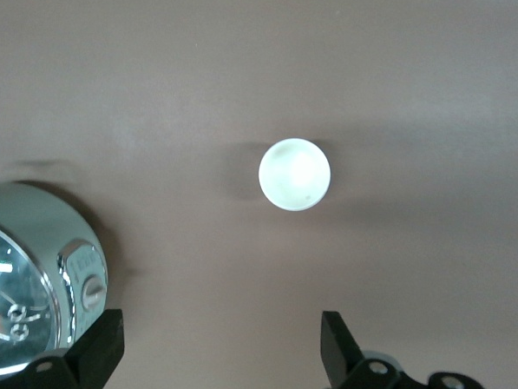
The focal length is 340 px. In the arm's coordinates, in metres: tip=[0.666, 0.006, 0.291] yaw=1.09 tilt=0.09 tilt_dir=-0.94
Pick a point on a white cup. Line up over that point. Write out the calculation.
White cup: at (295, 172)
Where the gripper would land: (244, 210)
Error right in the image ~ 0.062 m
Error up in the image ~ 0.057 m
Image right, in the arm's axes = (cos(yaw), sin(yaw)) = (cos(1.09), sin(1.09)) = (0.462, 0.887)
Image up, in the arm's axes = (-sin(yaw), cos(yaw)) = (-0.887, 0.462)
Move = error right * image right + error up * image up = 0.062 * (0.462, 0.887) + 0.057 * (-0.887, 0.462) = (-0.022, 0.081) m
Target = tip + move = (0.666, 0.006) + (-0.022, 0.081) = (0.644, 0.087) m
Length of the move = sqrt((-0.022)**2 + 0.081**2) = 0.084 m
Already lined up (within 0.02 m)? 0.084 >= 0.02, so no
